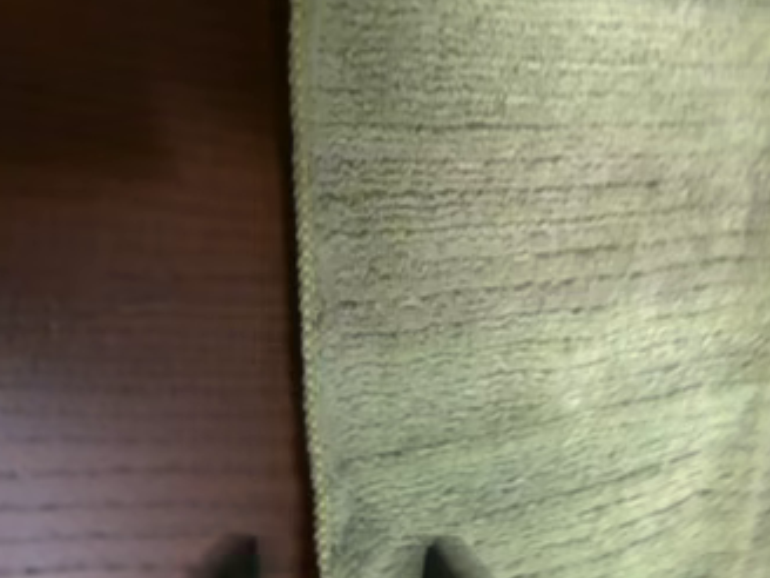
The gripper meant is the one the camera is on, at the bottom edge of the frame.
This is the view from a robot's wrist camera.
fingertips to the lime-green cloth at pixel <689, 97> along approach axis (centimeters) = 12.5
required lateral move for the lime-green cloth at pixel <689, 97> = right
